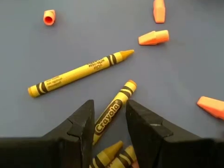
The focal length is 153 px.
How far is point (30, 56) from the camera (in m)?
0.14
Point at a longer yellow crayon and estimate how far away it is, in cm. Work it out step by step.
Position in the image: (80, 73)
Endpoints: (28, 93), (133, 51)
Size in pixels = √((133 - 28)² + (93 - 51)²) = 113 px
Actual size ≈ 9.3 cm
Depth = focal length × actual size / size in pixels = 153 × 9.3 / 113 = 12.6 cm
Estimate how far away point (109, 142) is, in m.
0.10
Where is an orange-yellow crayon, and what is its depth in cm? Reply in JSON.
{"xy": [111, 113], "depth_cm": 10.6}
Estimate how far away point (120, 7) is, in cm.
16.3
